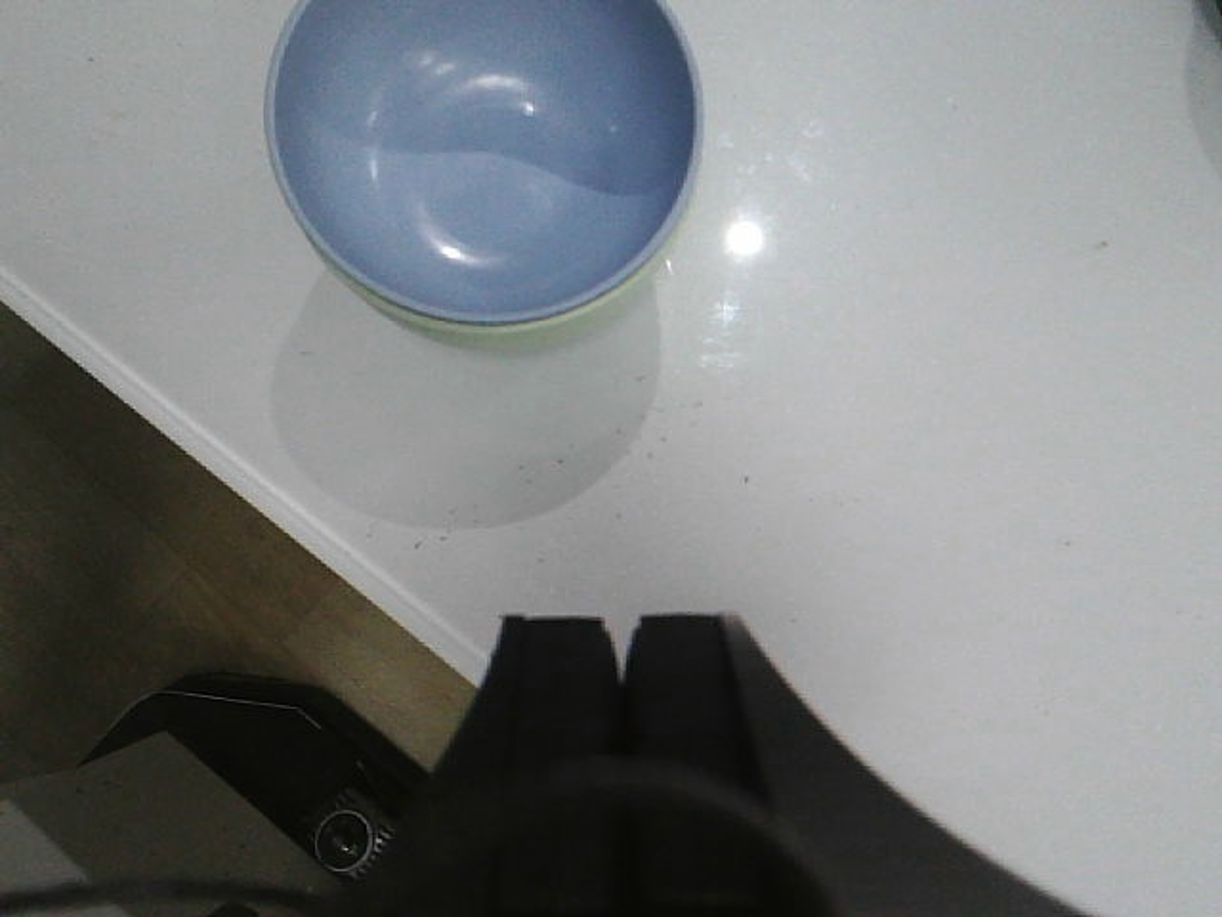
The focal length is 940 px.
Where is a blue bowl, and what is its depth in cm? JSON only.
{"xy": [485, 157], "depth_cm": 34.9}
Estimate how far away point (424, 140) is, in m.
0.341
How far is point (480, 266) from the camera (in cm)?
34.5
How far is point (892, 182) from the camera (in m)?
0.374
